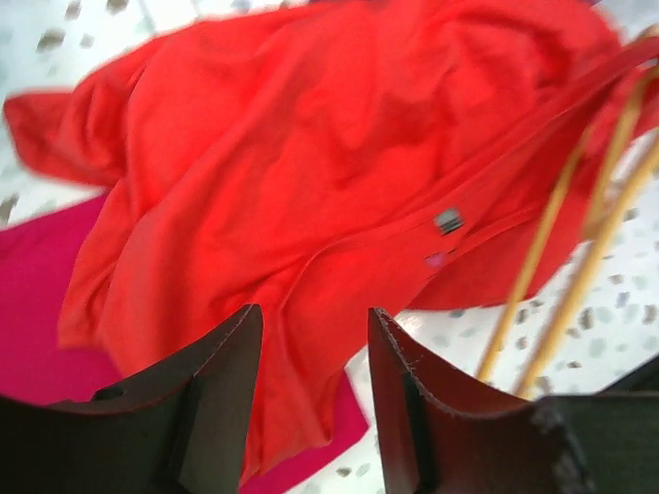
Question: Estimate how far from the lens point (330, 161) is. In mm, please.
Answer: about 295 mm

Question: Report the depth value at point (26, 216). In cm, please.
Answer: about 27.2 cm

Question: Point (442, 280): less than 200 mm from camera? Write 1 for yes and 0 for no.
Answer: 0

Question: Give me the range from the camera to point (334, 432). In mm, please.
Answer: about 291 mm

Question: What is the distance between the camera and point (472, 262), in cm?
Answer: about 30.5 cm

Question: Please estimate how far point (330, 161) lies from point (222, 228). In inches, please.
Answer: about 3.7 in

